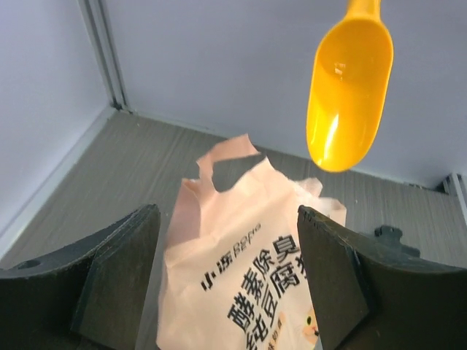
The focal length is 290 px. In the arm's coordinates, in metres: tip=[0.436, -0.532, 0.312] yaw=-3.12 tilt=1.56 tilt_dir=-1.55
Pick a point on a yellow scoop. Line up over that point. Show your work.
Yellow scoop: pixel (354, 54)
Spot straight below the gripper: (221, 272)
Offset right in the picture ≈ 0.099 m
Offset up in the picture ≈ 0.135 m
Picture right, in the arm's axes = (cos(yaw), sin(yaw)) = (cos(-3.12), sin(-3.12)) = (-1.000, -0.022)
Picture up, in the arm's axes = (-sin(yaw), cos(yaw)) = (0.022, -1.000)
Move = offset right · picture right + offset up · picture up = 0.099 · (-1.000, -0.022) + 0.135 · (0.022, -1.000) = (-0.096, -0.137) m
New position = tip + move = (0.436, -0.532) + (-0.096, -0.137) = (0.340, -0.669) m
Length of the move = √((-0.096)² + (-0.137)²) = 0.167 m
Lined up before moving (within 0.02 m)? 0.167 ≥ 0.02, so no
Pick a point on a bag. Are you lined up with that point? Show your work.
Bag: pixel (234, 293)
Spot straight below the gripper: (221, 272)
Offset right in the picture ≈ 0.011 m
Offset up in the picture ≈ -0.011 m
Picture right, in the arm's axes = (cos(yaw), sin(yaw)) = (cos(-3.12), sin(-3.12)) = (-1.000, -0.022)
Picture up, in the arm's axes = (-sin(yaw), cos(yaw)) = (0.022, -1.000)
Move = offset right · picture right + offset up · picture up = 0.011 · (-1.000, -0.022) + (-0.011) · (0.022, -1.000) = (-0.011, 0.011) m
New position = tip + move = (0.436, -0.532) + (-0.011, 0.011) = (0.425, -0.521) m
Length of the move = √((-0.011)² + 0.011²) = 0.016 m
Lined up (within 0.02 m)? 0.016 < 0.02, so yes
